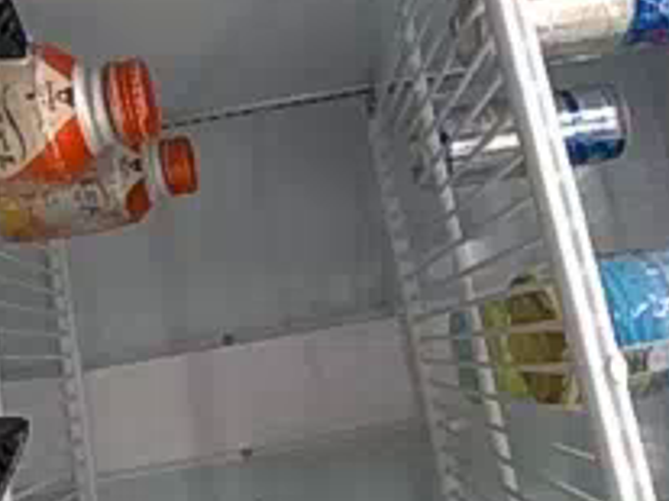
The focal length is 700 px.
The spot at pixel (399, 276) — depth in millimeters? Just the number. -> 579
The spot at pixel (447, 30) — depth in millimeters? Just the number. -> 353
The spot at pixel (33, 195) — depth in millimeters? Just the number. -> 418
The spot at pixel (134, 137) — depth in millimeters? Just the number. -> 313
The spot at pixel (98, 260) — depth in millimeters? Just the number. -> 582
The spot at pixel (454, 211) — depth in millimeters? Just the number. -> 418
